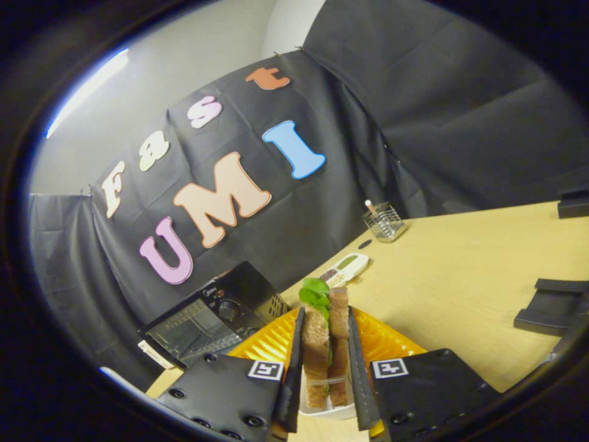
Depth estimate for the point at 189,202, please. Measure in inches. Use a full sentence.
The depth of the point at 189,202 is 32 in.
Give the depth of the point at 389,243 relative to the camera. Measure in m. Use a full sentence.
The estimated depth of the point at 389,243 from the camera is 0.52 m.
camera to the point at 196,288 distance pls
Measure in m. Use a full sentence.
The camera sees the point at 196,288 at a depth of 0.82 m.
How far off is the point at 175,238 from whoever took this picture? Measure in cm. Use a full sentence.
The point at 175,238 has a depth from the camera of 82 cm.
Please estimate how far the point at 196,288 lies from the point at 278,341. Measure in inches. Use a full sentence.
Going straight from the point at 196,288 to the point at 278,341 covers 35 in.
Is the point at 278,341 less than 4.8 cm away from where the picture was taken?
no
